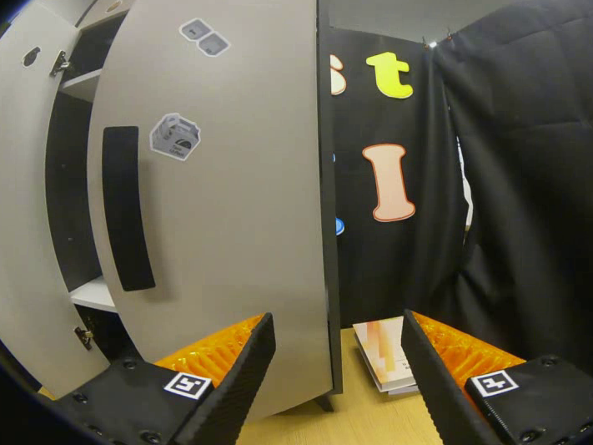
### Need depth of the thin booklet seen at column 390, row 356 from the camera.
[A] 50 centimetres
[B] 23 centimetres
[A]

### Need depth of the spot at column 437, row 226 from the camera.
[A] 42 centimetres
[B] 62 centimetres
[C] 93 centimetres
[C]

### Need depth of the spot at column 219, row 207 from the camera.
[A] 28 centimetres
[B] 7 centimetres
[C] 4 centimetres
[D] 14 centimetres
[A]

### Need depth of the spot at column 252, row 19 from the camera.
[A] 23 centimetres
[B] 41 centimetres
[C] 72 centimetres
[A]

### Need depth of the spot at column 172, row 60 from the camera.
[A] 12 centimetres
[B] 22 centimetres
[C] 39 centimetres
[B]

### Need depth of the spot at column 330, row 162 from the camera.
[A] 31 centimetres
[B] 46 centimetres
[A]

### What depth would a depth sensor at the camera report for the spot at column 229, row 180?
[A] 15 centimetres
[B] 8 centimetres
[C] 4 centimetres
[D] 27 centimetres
[D]

